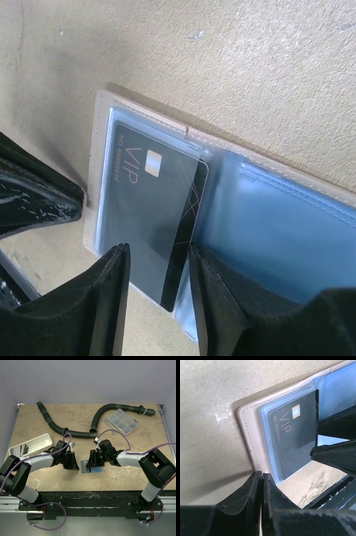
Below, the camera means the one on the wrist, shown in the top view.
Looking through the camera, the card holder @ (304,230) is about 11.8 cm away.
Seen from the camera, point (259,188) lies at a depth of 12.4 cm.
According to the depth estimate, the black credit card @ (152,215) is 15.5 cm from the camera.
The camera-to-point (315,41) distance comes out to 10.8 cm.
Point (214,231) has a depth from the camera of 14.1 cm.
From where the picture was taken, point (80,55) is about 17.6 cm away.
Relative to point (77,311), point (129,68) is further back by 8.8 cm.
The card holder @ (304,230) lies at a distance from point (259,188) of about 2.2 cm.
